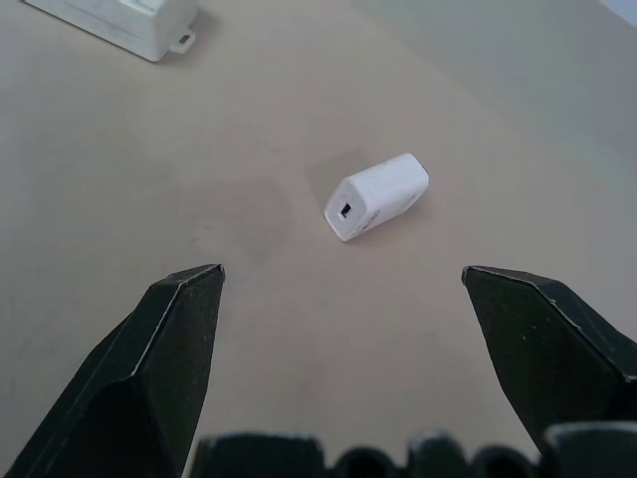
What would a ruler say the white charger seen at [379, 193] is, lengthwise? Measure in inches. I make the white charger seen at [379, 193] about 2.0 in.
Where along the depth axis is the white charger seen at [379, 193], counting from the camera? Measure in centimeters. That's 17.1 cm.
